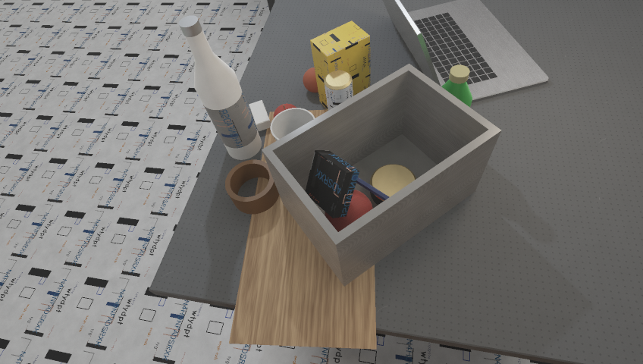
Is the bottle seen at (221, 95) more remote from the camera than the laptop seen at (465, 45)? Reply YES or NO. NO
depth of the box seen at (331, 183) It's about 22.5 inches away.
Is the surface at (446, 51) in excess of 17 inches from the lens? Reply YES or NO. YES
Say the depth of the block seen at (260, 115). 32.5 inches from the camera.
